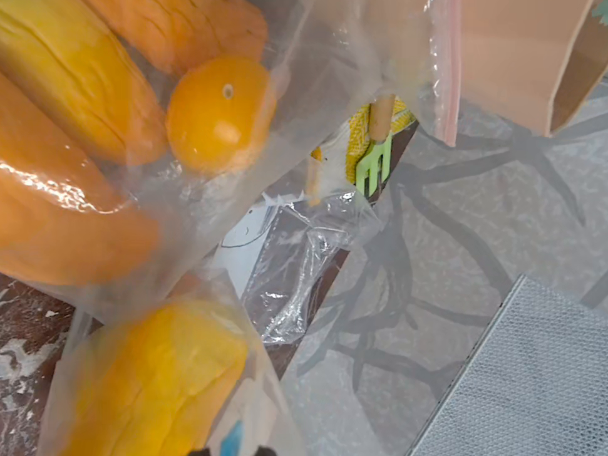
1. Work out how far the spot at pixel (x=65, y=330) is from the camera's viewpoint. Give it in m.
0.277
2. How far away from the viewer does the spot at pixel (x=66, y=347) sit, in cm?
28.0
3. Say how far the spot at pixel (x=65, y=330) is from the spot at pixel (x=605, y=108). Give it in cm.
67.7
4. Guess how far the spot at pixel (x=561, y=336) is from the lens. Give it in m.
0.593
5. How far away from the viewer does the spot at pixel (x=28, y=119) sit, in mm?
145
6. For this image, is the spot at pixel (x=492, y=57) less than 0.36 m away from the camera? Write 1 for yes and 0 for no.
1
